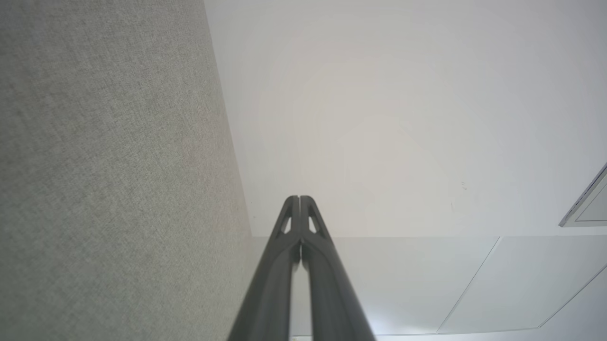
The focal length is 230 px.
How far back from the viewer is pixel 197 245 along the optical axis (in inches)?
10.43

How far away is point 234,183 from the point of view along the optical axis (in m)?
0.423

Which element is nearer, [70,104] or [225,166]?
[70,104]

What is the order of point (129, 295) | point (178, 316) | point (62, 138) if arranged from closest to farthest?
point (62, 138) → point (129, 295) → point (178, 316)

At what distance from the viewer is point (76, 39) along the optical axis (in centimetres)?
12.5

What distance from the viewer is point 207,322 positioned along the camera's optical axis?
11.18 inches

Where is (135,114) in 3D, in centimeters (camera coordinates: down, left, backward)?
(-5.1, 12.7, -17.1)

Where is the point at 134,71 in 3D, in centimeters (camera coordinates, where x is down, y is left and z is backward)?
(-8.4, 12.8, -17.0)

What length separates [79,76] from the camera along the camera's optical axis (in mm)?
128

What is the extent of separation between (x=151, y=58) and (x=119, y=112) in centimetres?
6.4

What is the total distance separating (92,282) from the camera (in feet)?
0.452

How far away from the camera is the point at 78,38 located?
126mm

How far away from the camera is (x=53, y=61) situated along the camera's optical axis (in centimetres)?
11.4

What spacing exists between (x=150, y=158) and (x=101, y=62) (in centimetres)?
7.3

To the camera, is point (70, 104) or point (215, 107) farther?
point (215, 107)

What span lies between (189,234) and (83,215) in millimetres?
122

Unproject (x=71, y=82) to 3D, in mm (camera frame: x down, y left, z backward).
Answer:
(-57, 131, -124)

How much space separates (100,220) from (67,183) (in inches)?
1.24

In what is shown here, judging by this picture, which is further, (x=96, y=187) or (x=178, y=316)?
(x=178, y=316)

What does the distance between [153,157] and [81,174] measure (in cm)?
6.3

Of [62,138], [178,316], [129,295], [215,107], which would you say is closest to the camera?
[62,138]

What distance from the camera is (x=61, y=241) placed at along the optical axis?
12.0cm

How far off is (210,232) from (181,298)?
9.0 centimetres
